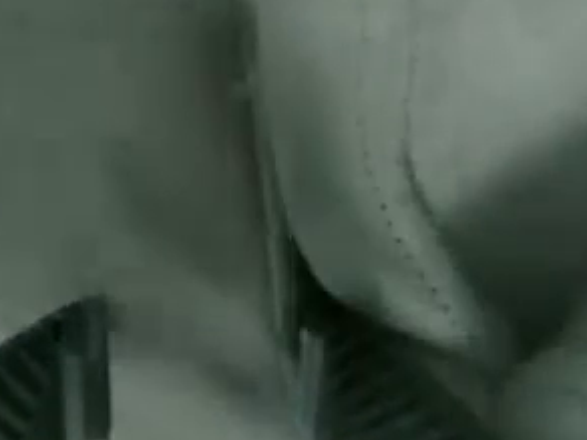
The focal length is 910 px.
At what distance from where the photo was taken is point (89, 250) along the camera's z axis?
0.400 ft

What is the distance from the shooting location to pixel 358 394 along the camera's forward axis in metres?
0.11

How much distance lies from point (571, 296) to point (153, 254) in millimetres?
54

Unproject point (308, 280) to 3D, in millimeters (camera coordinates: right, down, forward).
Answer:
(2, 8, 127)

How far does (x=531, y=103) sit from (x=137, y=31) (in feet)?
0.16

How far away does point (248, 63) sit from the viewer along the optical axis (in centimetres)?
11.5

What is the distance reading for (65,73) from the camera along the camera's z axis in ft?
0.37

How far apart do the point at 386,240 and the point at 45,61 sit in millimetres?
50

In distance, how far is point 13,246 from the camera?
120 mm

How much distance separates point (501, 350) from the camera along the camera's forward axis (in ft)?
0.41

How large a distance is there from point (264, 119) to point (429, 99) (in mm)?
21

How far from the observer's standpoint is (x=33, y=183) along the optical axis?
0.12 metres

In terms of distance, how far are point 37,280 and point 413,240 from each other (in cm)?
5.1

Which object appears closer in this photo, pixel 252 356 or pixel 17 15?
pixel 17 15

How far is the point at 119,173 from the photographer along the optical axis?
0.12m

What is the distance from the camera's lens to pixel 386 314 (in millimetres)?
126

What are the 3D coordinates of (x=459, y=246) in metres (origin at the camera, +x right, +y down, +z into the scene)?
(0.021, 0.003, 0.123)

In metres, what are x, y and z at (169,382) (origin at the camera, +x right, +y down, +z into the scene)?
(-0.018, 0.023, 0.130)

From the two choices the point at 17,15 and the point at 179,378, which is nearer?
the point at 17,15
